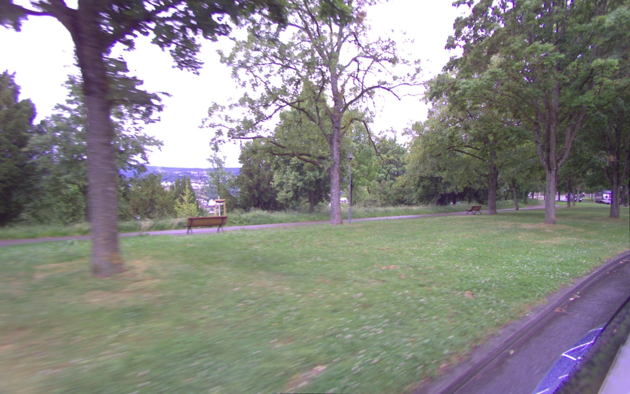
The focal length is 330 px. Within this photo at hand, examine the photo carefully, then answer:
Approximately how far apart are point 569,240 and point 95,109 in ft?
38.7

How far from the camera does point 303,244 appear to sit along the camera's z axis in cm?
843

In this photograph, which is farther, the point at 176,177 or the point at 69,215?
the point at 176,177

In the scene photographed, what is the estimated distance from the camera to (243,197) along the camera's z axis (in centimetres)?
3069

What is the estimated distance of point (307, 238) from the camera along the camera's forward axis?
9559 millimetres

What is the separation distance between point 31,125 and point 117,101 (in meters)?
16.0

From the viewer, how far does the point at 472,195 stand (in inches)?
1675

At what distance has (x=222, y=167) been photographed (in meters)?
20.4

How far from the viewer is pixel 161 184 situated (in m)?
38.6

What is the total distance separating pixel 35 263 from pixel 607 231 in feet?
54.4

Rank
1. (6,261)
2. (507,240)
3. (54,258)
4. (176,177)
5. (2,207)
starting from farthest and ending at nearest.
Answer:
(176,177) > (2,207) > (507,240) > (54,258) > (6,261)

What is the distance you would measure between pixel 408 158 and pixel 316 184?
26.6 feet

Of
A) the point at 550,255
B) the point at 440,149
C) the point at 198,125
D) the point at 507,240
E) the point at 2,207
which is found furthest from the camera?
the point at 440,149

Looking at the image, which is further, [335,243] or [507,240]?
[507,240]

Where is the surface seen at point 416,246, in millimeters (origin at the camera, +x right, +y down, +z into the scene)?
(2622, 1272, 8083)

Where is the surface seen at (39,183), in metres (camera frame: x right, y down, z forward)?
(-13.12, -0.47, 15.75)

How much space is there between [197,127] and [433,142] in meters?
17.5

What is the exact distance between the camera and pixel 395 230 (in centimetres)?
1152

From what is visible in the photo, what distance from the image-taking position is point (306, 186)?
23.5m

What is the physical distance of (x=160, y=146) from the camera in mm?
19262

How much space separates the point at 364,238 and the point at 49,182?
16027 mm

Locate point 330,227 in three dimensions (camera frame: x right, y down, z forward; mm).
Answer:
(762, 1246, 12401)
